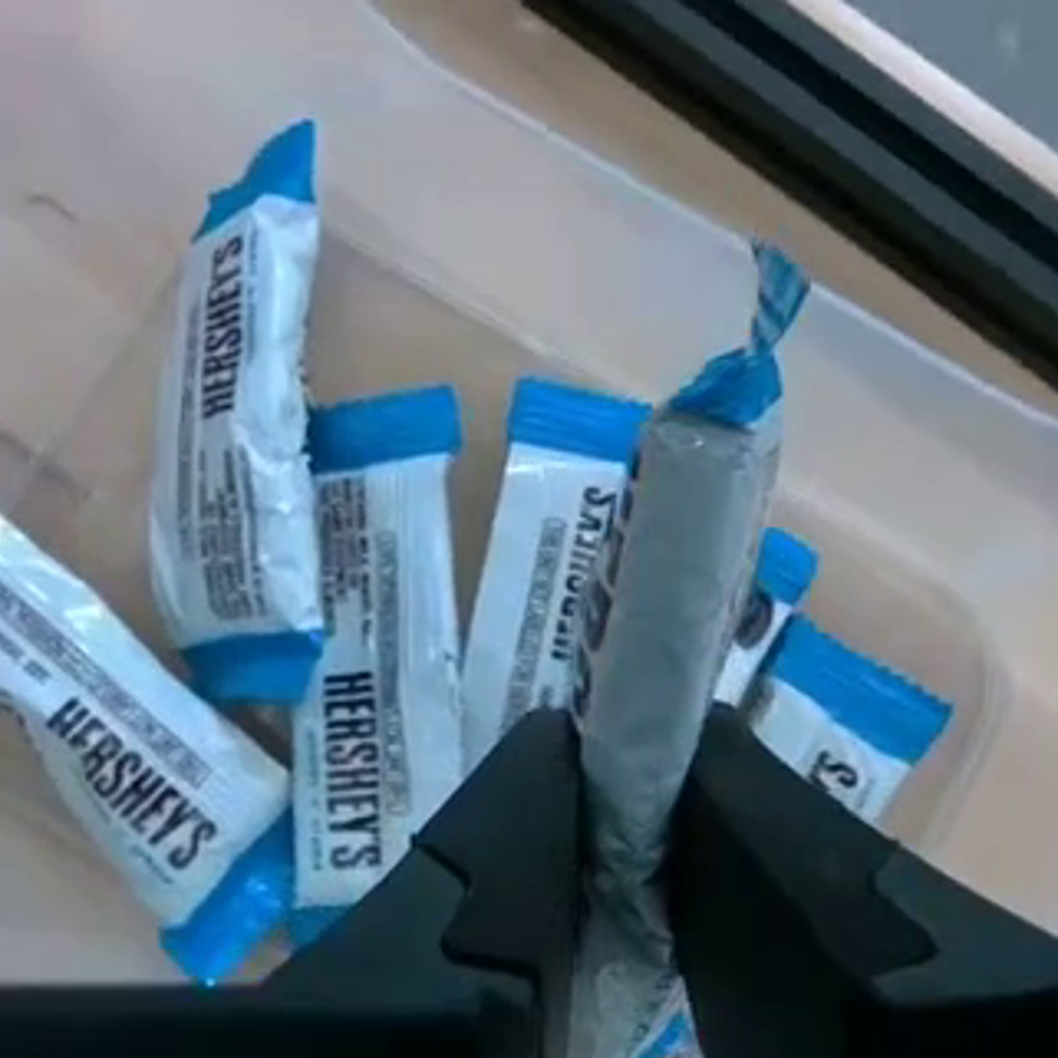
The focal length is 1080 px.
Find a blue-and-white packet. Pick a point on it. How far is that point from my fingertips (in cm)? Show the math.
Where the fingertips would meet: at (645, 768), depth: about 10.9 cm
Blue-and-white packet: at (235, 548), depth: about 16.7 cm
Ahead = object depth - fingertip depth = 16.7 - 10.9 = 5.8 cm
Right of the fingertips: about -5.8 cm
Down from the fingertips: about -2.4 cm
Total distance = sqrt(ahead^2 + right^2 + down^2) = sqrt(5.8^2 + (-5.8)^2 + (-2.4)^2) = 8.5 cm
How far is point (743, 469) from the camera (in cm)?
8.0
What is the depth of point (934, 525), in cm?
19.9
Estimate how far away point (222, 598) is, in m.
0.168
